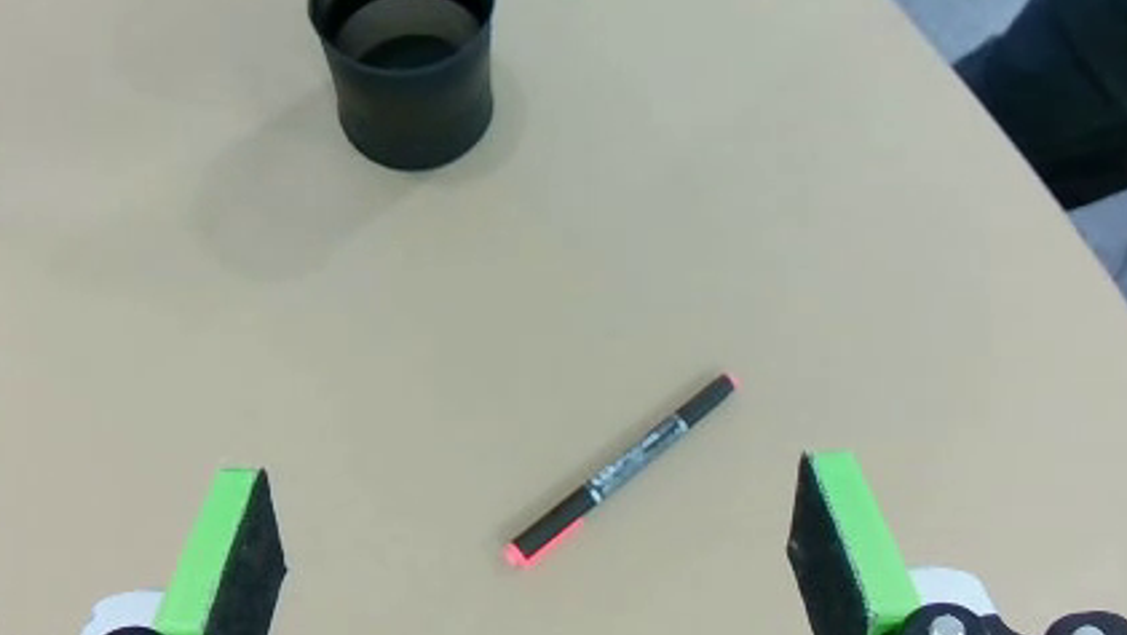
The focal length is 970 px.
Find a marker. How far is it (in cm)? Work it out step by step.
Pixel: (563, 518)
Edge pixels: (510, 564), (735, 379)
Apparent size = sqrt((735 - 510)**2 + (564 - 379)**2) = 291 px
True size ~ 13.6 cm
Distance from the camera = focal length * true size / apparent size = 970 * 13.6 / 291 = 45.3 cm
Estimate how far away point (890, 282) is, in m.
0.477
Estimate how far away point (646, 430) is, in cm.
44.6
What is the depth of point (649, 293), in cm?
47.1
